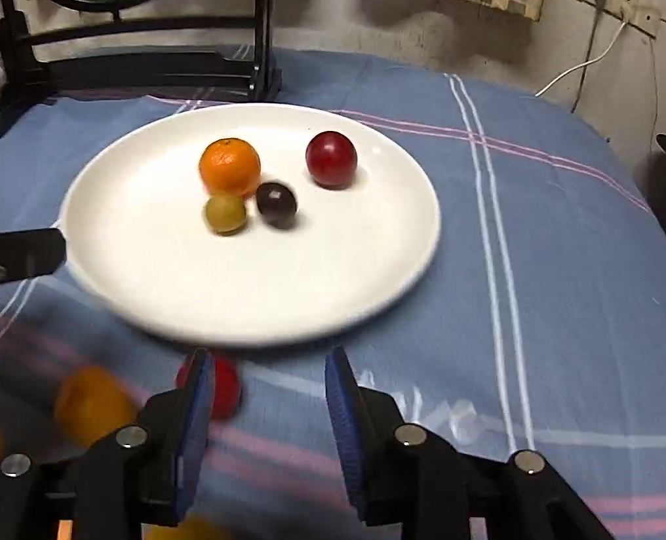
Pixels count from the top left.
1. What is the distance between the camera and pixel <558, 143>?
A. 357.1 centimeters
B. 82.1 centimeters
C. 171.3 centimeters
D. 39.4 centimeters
D
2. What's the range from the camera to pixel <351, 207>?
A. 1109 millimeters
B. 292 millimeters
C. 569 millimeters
B
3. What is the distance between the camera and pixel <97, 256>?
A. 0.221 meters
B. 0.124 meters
A
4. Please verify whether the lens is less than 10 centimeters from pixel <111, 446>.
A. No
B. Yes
B
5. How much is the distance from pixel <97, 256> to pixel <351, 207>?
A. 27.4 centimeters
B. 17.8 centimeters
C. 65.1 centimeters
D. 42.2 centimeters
B
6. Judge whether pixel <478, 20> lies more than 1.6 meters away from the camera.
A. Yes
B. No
B
